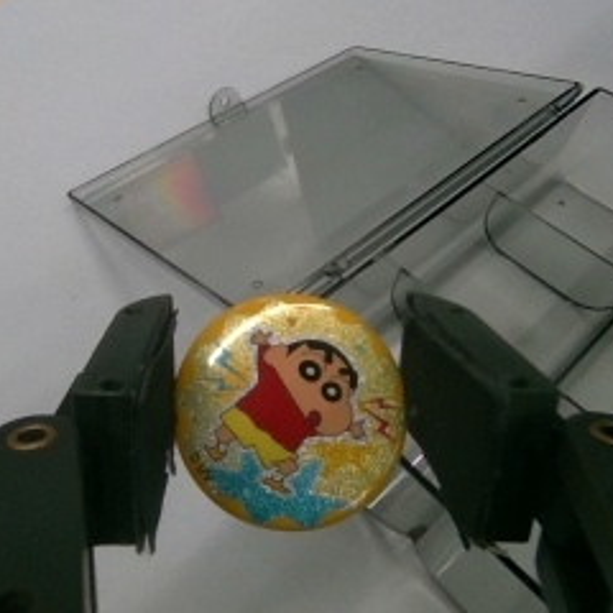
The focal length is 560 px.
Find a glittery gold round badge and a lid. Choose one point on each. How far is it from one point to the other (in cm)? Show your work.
Glittery gold round badge: at (289, 417), depth: about 9.1 cm
Lid: at (282, 192), depth: about 24.5 cm
Offset across the image: about 6.9 cm
Depth offset = 24.5 - 9.1 = 15.4 cm
Total distance = sqrt(offset across the image^2 + depth offset^2) = sqrt(6.9^2 + 15.4^2) = 16.9 cm
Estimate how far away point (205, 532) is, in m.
0.164
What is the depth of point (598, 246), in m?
0.230
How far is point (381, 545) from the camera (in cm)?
16.3
